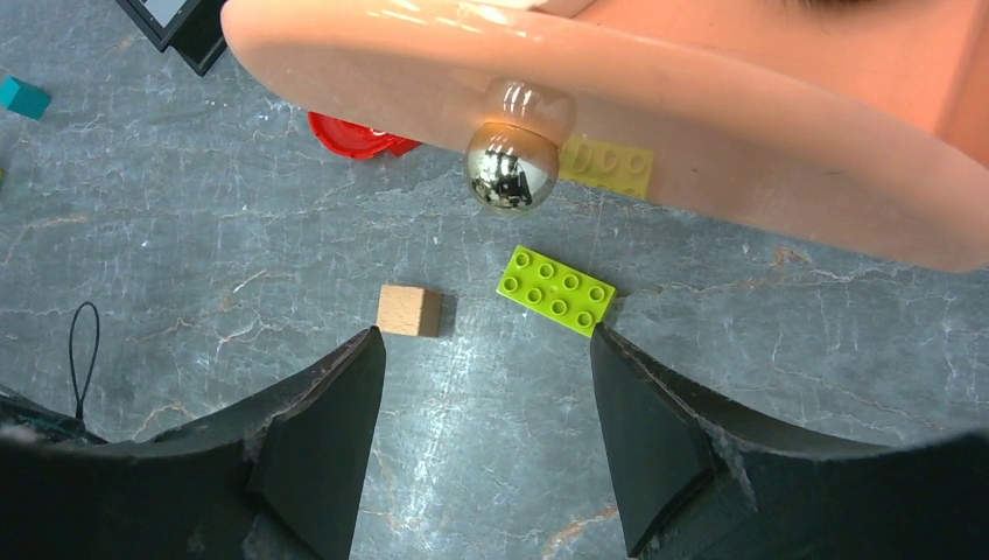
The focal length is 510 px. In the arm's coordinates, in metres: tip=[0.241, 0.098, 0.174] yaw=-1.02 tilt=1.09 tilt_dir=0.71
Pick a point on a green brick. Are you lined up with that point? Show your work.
Green brick: at (568, 296)
Where the gripper would land if lowered straight down: (570, 354)
Gap right in the image: about 0.003 m
Gap up in the image: about 0.032 m
Image right, in the arm's axes = (cos(yaw), sin(yaw)) = (cos(-1.02), sin(-1.02)) = (0.523, -0.852)
Image up, in the arm's axes = (-sin(yaw), cos(yaw)) = (0.852, 0.523)
Move = gap right * image right + gap up * image up = 0.003 * (0.523, -0.852) + 0.032 * (0.852, 0.523) = (0.029, 0.014) m
Goal = tip + move = (0.241, 0.098) + (0.029, 0.014) = (0.270, 0.112) m
Distance to move = sqrt(0.029^2 + 0.014^2) = 0.032 m
Lined up (within 0.02 m)? 0.032 >= 0.02, so no
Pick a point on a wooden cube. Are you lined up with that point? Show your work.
Wooden cube: at (406, 303)
Where the gripper would land if lowered straight down: (570, 354)
Gap right in the image: about -0.095 m
Gap up in the image: about 0.031 m
Image right, in the arm's axes = (cos(yaw), sin(yaw)) = (cos(-1.02), sin(-1.02)) = (0.523, -0.852)
Image up, in the arm's axes = (-sin(yaw), cos(yaw)) = (0.852, 0.523)
Move = gap right * image right + gap up * image up = -0.095 * (0.523, -0.852) + 0.031 * (0.852, 0.523) = (-0.023, 0.097) m
Goal = tip + move = (0.241, 0.098) + (-0.023, 0.097) = (0.218, 0.195) m
Distance to move = sqrt((-0.023)^2 + 0.097^2) = 0.100 m
Lined up (within 0.02 m)? 0.100 >= 0.02, so no
